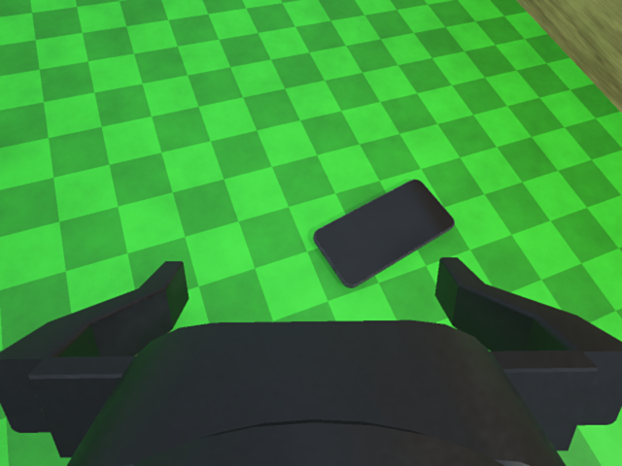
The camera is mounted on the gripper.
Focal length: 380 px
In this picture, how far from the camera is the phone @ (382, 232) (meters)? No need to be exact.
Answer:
0.41 m
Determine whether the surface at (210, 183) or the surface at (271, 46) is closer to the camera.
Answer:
the surface at (210, 183)
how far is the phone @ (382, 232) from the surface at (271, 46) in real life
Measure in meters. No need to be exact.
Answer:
0.32 m
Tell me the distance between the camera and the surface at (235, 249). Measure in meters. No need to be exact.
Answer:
0.39 m
